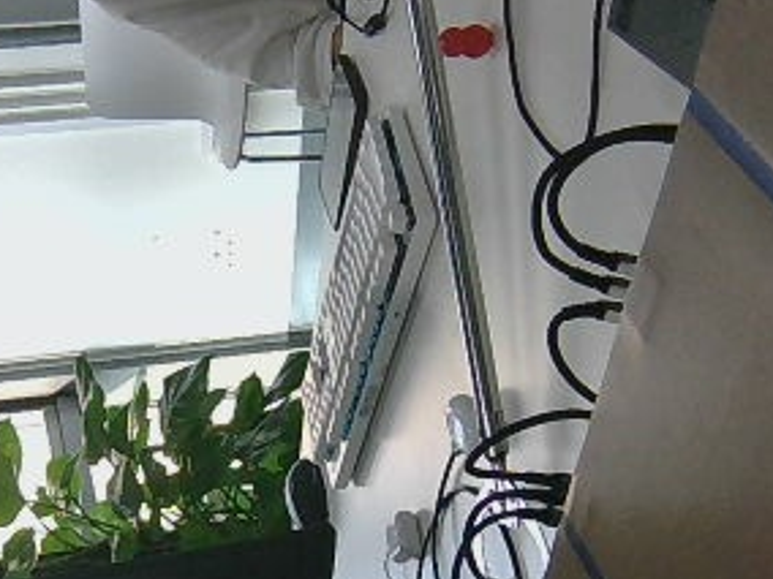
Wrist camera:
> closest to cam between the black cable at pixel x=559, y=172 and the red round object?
The black cable.
